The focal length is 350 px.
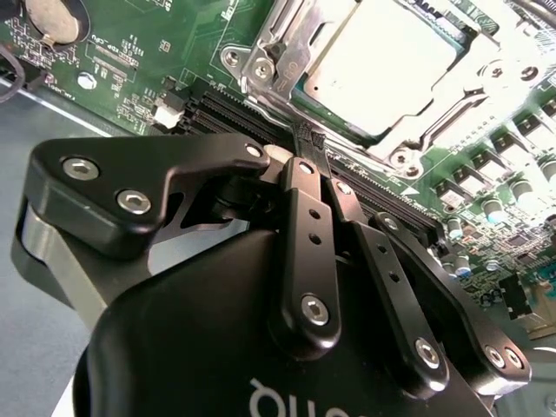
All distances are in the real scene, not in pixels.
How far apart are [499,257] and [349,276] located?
0.476ft

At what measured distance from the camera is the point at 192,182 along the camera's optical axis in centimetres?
9.7

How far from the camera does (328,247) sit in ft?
0.293

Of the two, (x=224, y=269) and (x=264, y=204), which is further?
(x=264, y=204)

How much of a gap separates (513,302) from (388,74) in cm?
15.5

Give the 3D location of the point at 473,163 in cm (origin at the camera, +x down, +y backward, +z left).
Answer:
(-1.9, -15.2, -8.8)

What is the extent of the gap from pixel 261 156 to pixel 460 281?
165mm

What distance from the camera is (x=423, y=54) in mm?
119

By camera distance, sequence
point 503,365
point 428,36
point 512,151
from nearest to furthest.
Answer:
point 503,365
point 428,36
point 512,151

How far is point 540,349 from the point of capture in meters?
0.184

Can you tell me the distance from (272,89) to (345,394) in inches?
4.34

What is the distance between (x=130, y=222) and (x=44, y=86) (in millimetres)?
136

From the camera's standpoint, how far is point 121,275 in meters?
0.071

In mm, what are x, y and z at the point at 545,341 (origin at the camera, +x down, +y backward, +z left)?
(74, -186, -147)

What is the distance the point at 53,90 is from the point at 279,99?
11.0 cm

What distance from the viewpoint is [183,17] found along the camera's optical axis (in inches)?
5.12

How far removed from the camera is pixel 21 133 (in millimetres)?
147

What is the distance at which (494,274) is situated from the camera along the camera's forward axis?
8.00 inches

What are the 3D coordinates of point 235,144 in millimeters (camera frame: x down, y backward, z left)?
(-21, -115, 13)

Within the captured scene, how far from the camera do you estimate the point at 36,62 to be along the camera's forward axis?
154mm

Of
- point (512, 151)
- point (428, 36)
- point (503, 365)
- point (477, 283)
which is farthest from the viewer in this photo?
point (477, 283)

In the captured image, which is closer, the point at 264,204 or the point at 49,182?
the point at 49,182

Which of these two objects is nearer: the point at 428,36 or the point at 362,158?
the point at 428,36
